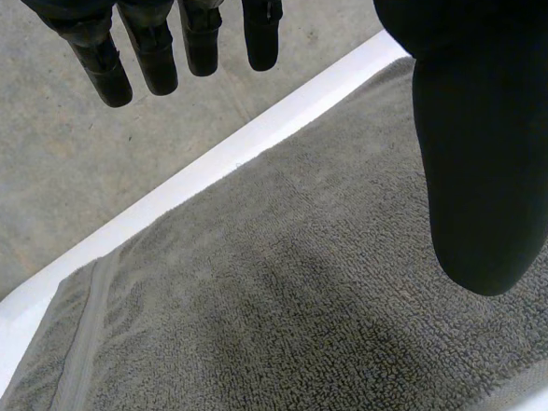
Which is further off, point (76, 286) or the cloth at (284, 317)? point (76, 286)
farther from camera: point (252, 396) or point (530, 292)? point (252, 396)
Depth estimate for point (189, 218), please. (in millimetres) 429
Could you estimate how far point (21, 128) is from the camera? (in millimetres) 584
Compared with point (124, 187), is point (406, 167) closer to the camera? Yes.
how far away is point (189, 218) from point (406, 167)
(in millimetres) 249
